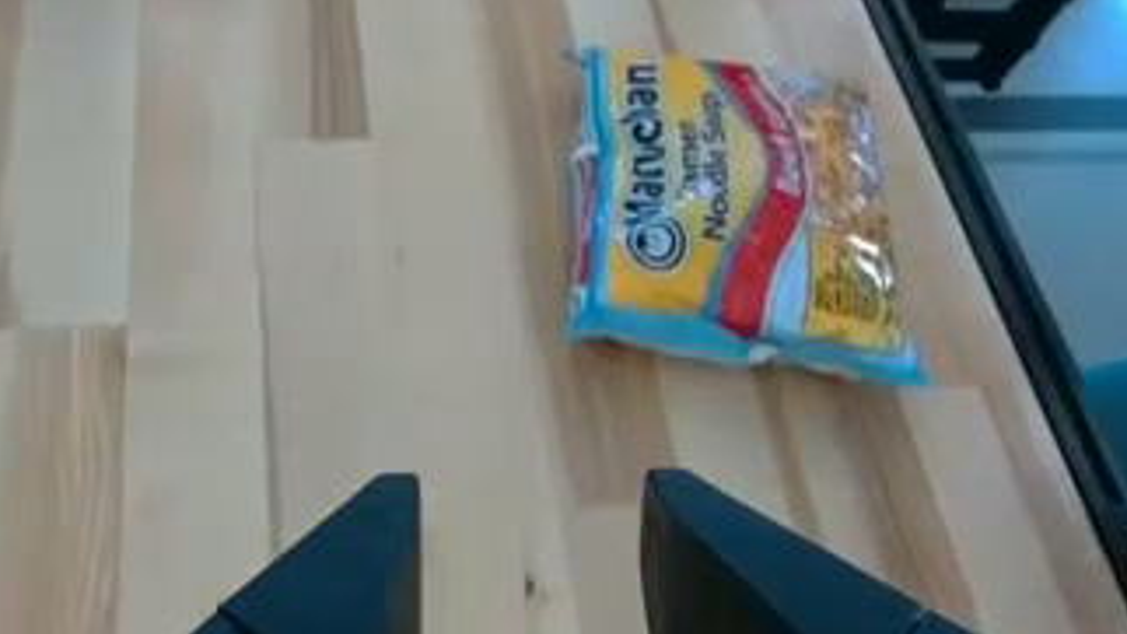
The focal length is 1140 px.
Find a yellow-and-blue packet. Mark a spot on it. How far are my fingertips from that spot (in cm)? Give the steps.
Where the fingertips would meet: at (529, 526), depth ≈ 11.0 cm
Yellow-and-blue packet: at (747, 211), depth ≈ 38.4 cm
Forward = object depth - fingertip depth = 38.4 - 11.0 = 27.4 cm
Right of the fingertips ≈ 9.9 cm
Down from the fingertips ≈ -5.8 cm
Straight-line distance = sqrt(forward^2 + right^2 + down^2) = sqrt(27.4^2 + 9.9^2 + (-5.8)^2) = 29.7 cm
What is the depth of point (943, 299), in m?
0.428
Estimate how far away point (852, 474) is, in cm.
38.1
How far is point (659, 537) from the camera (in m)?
0.098
